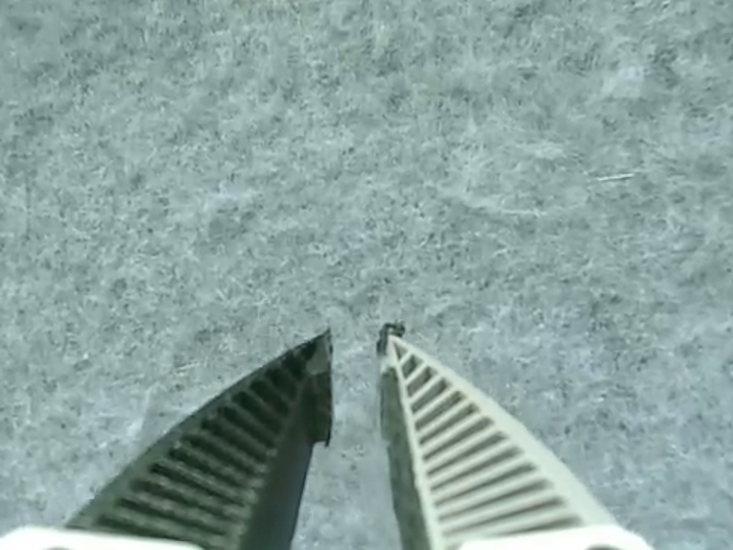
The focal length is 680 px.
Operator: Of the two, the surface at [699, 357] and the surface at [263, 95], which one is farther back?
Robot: the surface at [263, 95]
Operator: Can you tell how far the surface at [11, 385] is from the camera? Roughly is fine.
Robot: ~19 cm
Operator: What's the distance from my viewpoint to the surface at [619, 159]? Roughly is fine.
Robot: ~17 cm
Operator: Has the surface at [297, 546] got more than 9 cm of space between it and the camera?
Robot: yes
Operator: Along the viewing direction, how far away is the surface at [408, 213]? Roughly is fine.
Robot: ~18 cm
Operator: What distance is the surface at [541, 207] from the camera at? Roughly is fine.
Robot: ~17 cm
